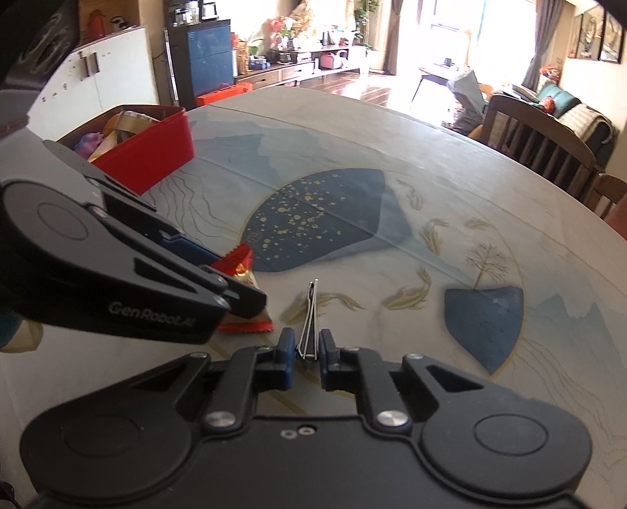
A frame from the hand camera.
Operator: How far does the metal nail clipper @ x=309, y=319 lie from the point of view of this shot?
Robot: approximately 176 millimetres
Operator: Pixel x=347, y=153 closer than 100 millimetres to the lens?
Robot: no
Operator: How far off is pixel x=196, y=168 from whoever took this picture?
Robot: approximately 298 millimetres
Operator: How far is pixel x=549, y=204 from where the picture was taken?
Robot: approximately 295 millimetres
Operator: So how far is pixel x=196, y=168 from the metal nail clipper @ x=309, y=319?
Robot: approximately 226 millimetres
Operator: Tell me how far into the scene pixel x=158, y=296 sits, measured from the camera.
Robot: approximately 75 millimetres
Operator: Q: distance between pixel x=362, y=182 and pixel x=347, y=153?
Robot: approximately 63 millimetres
